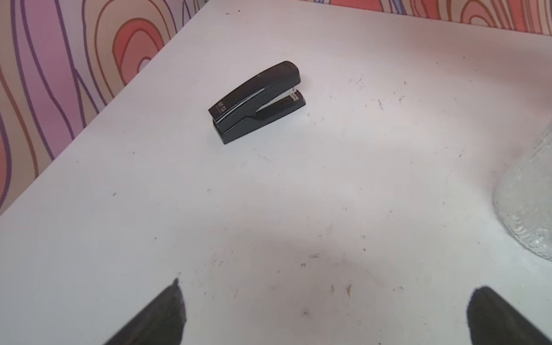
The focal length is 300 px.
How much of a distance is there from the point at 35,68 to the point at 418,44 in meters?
0.460

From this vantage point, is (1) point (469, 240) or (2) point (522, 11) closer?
(1) point (469, 240)

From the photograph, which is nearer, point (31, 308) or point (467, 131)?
point (31, 308)

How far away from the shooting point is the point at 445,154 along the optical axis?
290 mm

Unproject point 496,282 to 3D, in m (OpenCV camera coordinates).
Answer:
(0.171, 0.080, 0.222)

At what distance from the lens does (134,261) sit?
269mm

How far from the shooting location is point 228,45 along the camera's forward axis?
0.428 m

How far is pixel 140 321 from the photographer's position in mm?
90

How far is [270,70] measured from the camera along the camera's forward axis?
31.9cm

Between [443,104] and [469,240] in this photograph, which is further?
[443,104]

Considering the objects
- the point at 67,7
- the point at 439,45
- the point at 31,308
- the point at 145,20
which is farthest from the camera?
the point at 145,20

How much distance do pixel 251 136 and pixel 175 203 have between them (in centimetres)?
9.5

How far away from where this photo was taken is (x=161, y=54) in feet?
1.398

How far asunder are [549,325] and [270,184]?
23.8 cm

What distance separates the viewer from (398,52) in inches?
15.35

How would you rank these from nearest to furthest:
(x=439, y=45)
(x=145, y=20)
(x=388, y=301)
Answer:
(x=388, y=301)
(x=439, y=45)
(x=145, y=20)

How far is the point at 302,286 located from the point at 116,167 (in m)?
0.211

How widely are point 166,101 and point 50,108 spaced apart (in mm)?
122

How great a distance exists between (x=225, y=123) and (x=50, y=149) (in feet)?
0.714

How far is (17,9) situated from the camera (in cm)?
31.8

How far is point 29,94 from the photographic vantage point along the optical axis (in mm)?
351

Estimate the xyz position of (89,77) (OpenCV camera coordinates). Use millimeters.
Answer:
(-229, -114, 409)

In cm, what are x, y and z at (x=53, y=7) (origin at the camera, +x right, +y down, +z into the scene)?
(-23.3, -16.7, 34.6)
